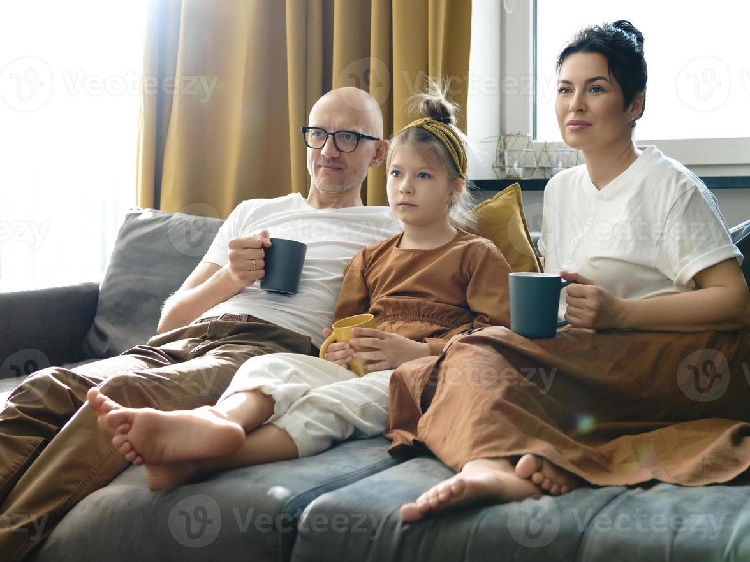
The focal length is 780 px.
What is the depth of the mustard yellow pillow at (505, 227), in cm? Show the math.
Opposite edges: (511, 184), (534, 272)
Real span ≈ 21.8 cm
Span in the image = √((534 - 511)² + (272 - 184)²) = 91 px
Depth = focal length · real span / span in the image = 780 · 21.8 / 91 = 186.9 cm
